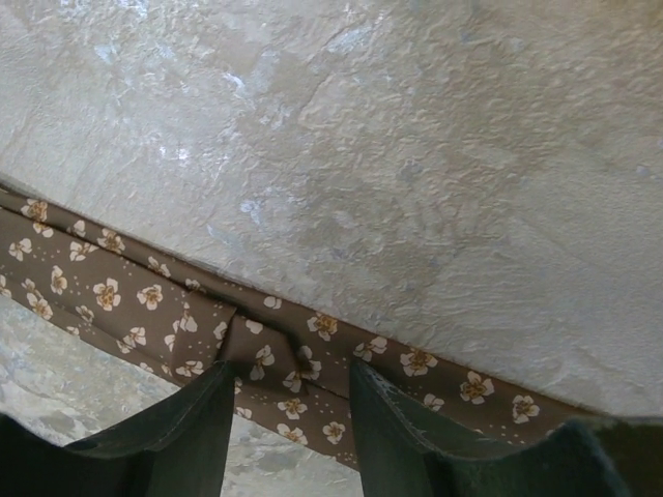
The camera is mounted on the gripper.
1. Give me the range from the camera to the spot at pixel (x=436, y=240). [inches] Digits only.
5.1
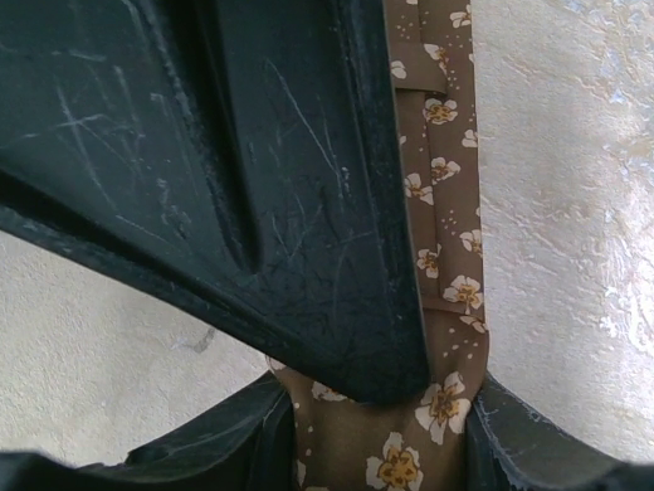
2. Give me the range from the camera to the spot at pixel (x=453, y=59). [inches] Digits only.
6.6
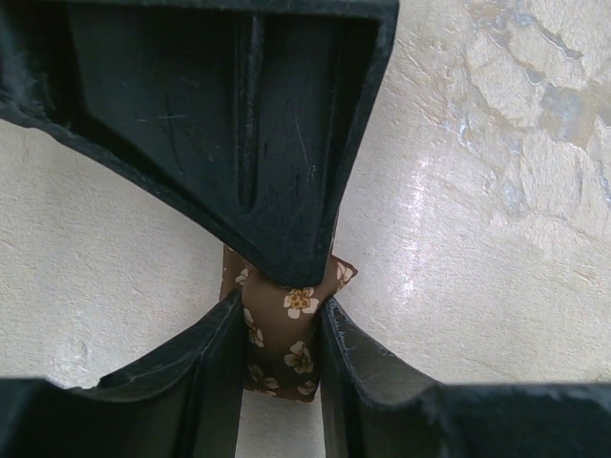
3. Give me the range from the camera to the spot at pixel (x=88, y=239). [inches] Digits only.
6.0
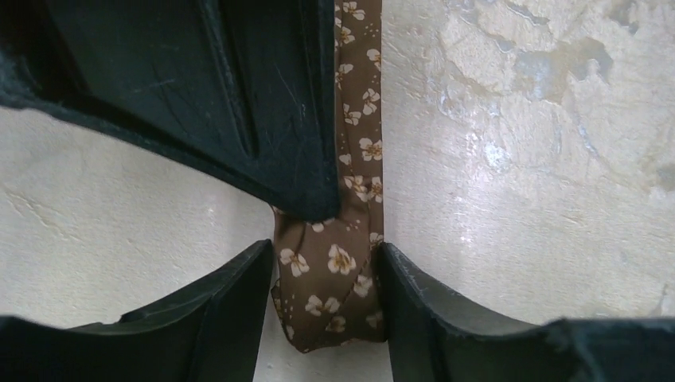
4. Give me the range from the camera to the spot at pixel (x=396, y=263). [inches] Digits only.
4.5
